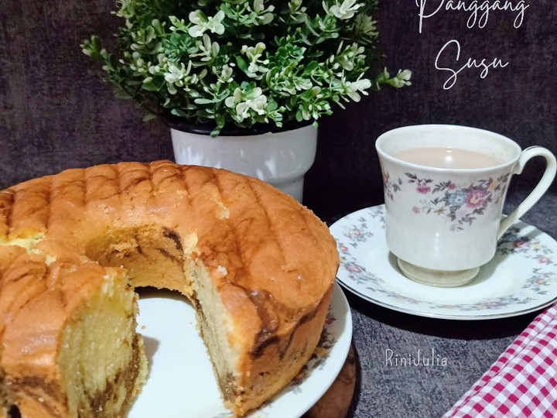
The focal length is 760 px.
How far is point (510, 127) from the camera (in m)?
0.571
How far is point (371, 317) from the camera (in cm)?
45.3
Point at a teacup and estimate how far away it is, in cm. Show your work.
Position in the image: (451, 197)
Edge pixels: (408, 276), (488, 131)
Size in the image = sqrt((488 - 408)**2 + (276 - 131)**2) = 166 px
True size ~ 10.1 cm
Depth = focal length * true size / size in the image = 760 * 10.1 / 166 = 46.2 cm
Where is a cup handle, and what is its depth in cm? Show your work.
Position in the image: (536, 190)
Edge pixels: (498, 238), (547, 149)
Size in the image = sqrt((547 - 498)**2 + (238 - 149)**2) = 102 px
True size ~ 6.3 cm
Depth = focal length * true size / size in the image = 760 * 6.3 / 102 = 46.9 cm
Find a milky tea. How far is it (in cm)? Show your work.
Position in the image: (447, 158)
Edge pixels: (392, 154), (503, 162)
Size in the image = sqrt((503 - 392)**2 + (162 - 154)**2) = 111 px
True size ~ 6.9 cm
Depth = focal length * true size / size in the image = 760 * 6.9 / 111 = 47.2 cm
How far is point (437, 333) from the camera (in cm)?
44.0
